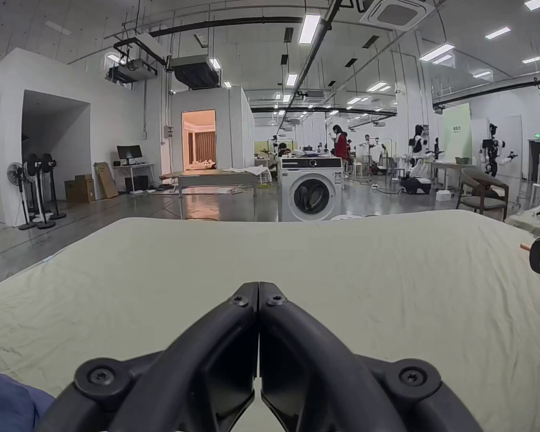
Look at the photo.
> How much distance separates the camera from the surface at (400,233)?
2.7 ft
> Which is more close to camera, the surface at (328,119) or the surface at (143,95)?
the surface at (143,95)
> What is the depth value of the surface at (175,252)?
2.3 ft
> Seen from the camera, which is farther off, the surface at (418,95) or the surface at (217,217)?
the surface at (418,95)
> Estimate how far from the lens the surface at (230,136) is.
21.8 ft
> Between the surface at (328,119) and the surface at (217,217), what's the distance?
20.5 ft
> What's the 3D distance the surface at (143,95) to the surface at (418,95)?
28.9 ft
